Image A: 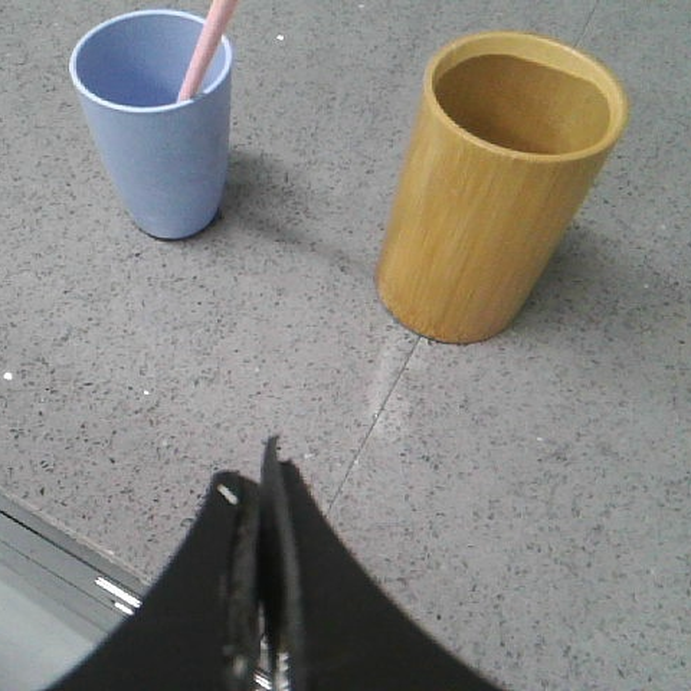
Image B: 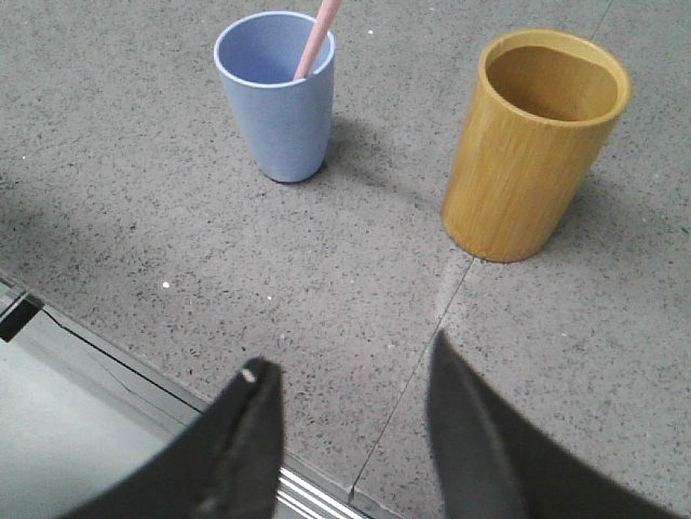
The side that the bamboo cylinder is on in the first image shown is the right.
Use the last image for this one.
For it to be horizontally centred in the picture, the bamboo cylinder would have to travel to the left.
